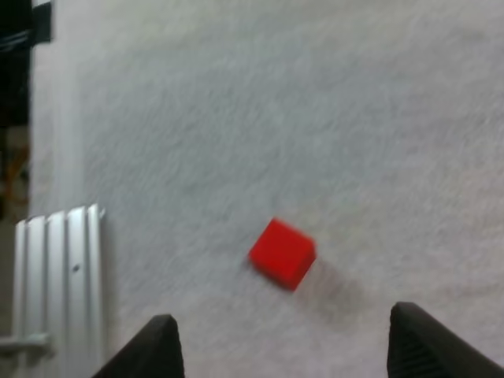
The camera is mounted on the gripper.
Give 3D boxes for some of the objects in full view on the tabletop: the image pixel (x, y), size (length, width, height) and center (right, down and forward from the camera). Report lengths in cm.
red cube: [282, 253]; [4.3, 4.2, 4.0]; [2.6, 5.8, 38.9] cm

